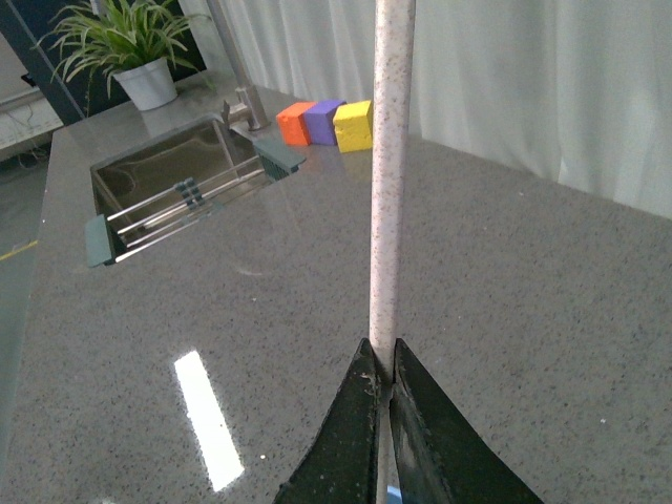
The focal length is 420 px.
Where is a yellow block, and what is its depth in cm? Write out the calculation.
Location: (353, 120)
Endpoints: (352, 103), (352, 150)
Size in pixels = 150 − 103 = 47 px
True size ≈ 7.7 cm
Depth = focal length × true size / size in pixels = 420 × 7.7 / 47 = 68.8 cm
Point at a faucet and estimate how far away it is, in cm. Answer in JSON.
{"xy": [248, 110], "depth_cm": 87.6}
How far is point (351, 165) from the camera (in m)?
0.665
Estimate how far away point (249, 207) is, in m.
0.644
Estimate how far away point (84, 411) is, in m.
0.400
